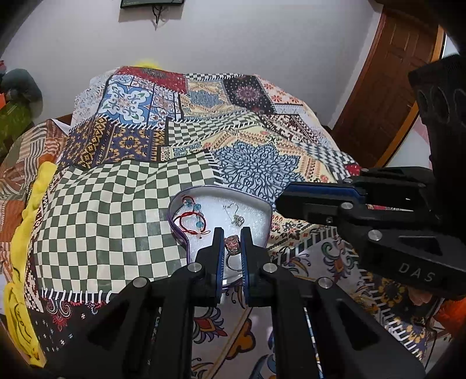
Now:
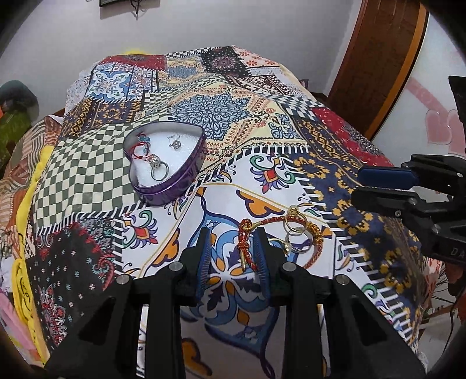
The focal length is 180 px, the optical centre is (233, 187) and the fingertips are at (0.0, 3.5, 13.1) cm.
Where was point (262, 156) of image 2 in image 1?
[330, 242]
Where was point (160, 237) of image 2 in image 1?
[228, 328]
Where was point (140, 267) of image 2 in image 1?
[212, 362]
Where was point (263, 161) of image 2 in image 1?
[332, 248]
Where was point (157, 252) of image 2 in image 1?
[228, 345]
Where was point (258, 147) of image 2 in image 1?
[325, 231]
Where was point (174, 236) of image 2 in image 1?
[245, 327]
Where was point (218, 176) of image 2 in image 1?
[289, 264]
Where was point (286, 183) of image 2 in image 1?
[348, 269]
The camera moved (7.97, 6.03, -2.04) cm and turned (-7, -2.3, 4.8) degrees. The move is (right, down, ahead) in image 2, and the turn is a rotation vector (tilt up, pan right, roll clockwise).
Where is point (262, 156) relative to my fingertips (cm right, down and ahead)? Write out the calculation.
In image 1: (330, 242)
Lens distortion: too large to triangulate
Estimated depth ~ 18.1 cm
Right of the camera ~ 3.0 cm
Down from the camera ~ -3.3 cm
From the fingertips = (right, down, depth) - fingertips = (3.0, -3.3, 18.1) - (0.0, 3.5, 13.1) = (3.0, -6.8, 5.0) cm
Between the fingers? no
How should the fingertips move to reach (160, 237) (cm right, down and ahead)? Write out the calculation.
In image 1: (228, 328)
Lens distortion: too large to triangulate
Estimated depth ~ 15.5 cm
Right of the camera ~ -7.0 cm
Down from the camera ~ 4.7 cm
From the fingertips = (right, down, depth) - fingertips = (-7.0, 4.7, 15.5) - (0.0, 3.5, 13.1) = (-7.0, 1.2, 2.4) cm
Between the fingers? no
